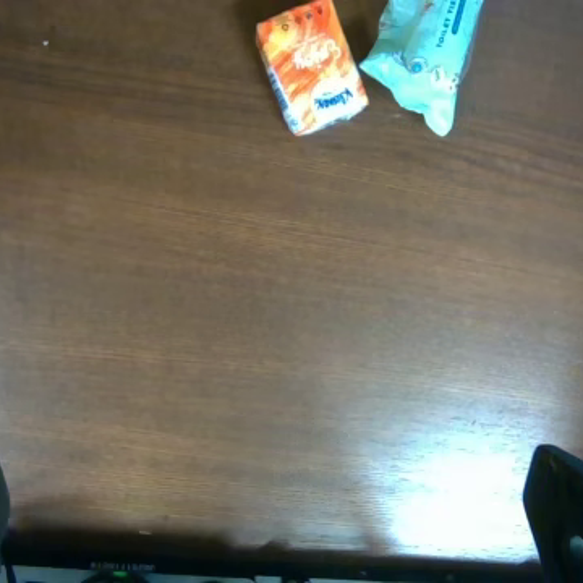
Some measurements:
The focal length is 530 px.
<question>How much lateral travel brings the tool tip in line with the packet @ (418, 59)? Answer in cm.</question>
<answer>It's 9.6cm to the right.</answer>
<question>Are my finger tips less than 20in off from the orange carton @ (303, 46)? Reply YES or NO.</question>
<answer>YES</answer>
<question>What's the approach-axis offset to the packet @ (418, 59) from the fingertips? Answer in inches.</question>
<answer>The packet @ (418, 59): 11.8in.</answer>
